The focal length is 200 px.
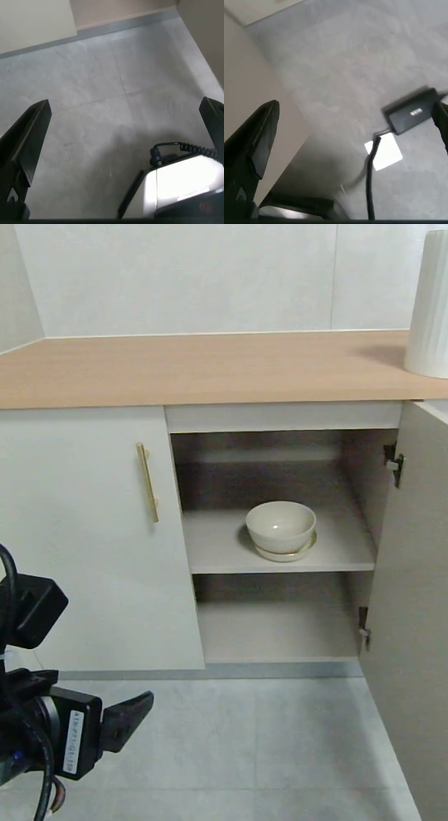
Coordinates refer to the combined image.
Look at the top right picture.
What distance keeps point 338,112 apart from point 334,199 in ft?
1.059

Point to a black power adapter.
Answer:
(411,111)

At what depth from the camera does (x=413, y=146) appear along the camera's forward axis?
734 mm

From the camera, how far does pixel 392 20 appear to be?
745 mm

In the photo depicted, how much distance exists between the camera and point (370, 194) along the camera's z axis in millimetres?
742

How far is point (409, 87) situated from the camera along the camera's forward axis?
737 millimetres

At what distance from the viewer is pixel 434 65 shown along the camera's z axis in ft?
2.422

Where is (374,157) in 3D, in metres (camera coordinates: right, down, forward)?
(0.141, 0.163, 0.732)

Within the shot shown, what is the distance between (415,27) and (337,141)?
51.3 cm

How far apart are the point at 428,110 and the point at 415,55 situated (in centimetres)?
21.1

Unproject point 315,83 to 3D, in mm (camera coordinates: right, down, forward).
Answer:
(-75, -103, 746)

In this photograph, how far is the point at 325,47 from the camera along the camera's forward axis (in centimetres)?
74.3

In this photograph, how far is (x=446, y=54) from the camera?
29.16 inches

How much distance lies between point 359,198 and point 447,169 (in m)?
0.355

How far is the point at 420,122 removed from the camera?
28.06 inches
